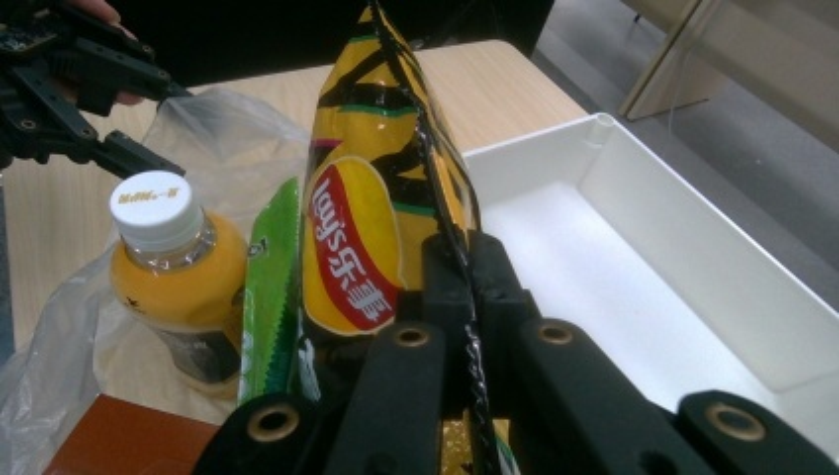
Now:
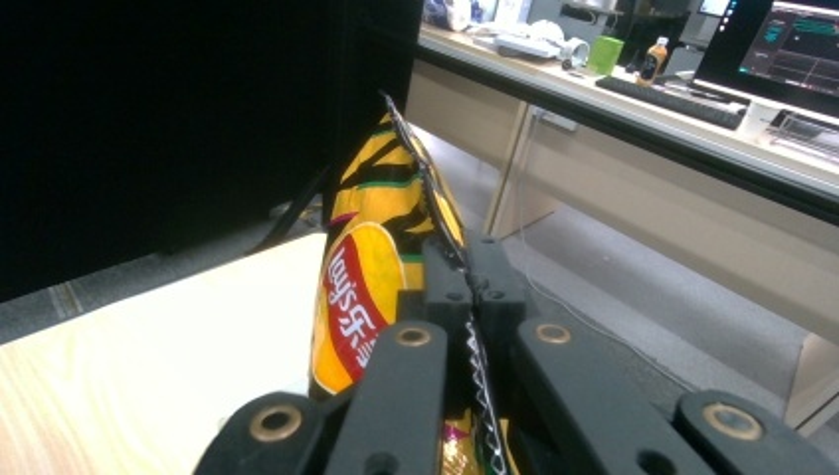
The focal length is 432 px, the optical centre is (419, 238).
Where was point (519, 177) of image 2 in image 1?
[689, 45]
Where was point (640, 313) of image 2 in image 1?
[783, 227]
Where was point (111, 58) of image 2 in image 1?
out of view
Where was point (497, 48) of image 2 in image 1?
out of view
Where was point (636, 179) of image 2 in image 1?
out of view
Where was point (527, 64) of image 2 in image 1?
out of view
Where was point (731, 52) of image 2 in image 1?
out of view
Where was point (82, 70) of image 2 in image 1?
out of view
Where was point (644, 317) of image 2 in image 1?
[787, 232]
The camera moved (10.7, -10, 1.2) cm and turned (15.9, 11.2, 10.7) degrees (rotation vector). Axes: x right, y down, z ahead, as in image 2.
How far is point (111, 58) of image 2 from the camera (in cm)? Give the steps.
In image 1: out of view, so can't triangulate
Estimated depth: about 100.1 cm
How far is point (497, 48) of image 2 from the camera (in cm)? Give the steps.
In image 1: out of view, so can't triangulate
Estimated depth: about 160.4 cm
